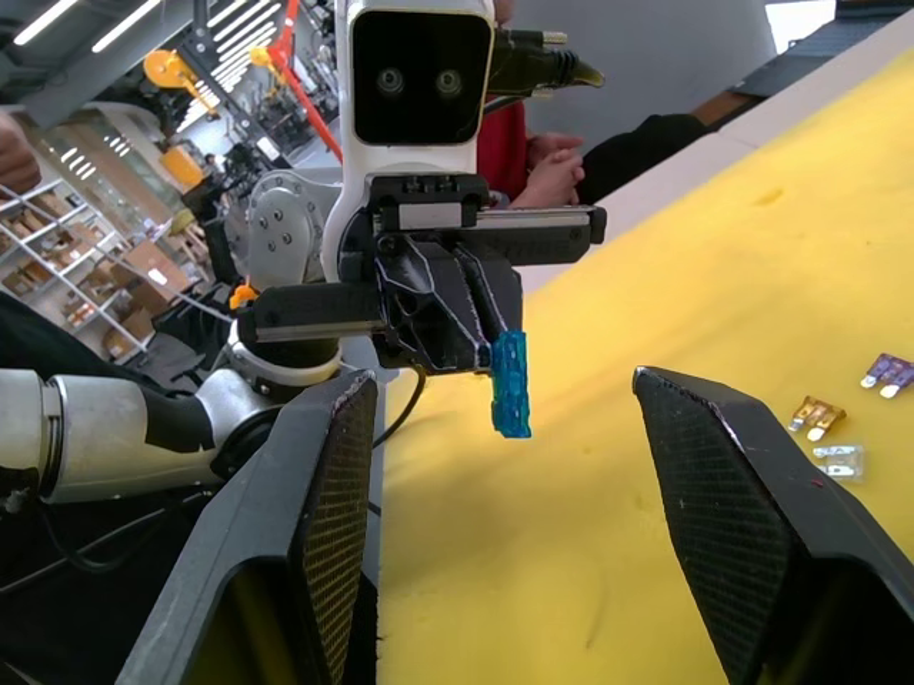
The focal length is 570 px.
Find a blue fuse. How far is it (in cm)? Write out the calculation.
Location: (509, 350)
Opposite edges: (507, 331), (512, 437)
Size in pixels = √((512 - 507)² + (437 - 331)²) = 106 px
True size ≈ 1.8 cm
Depth = focal length · true size / size in pixels = 570 · 1.8 / 106 = 9.7 cm
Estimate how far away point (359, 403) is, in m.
0.088
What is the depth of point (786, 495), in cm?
6.2
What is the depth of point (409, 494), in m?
0.388
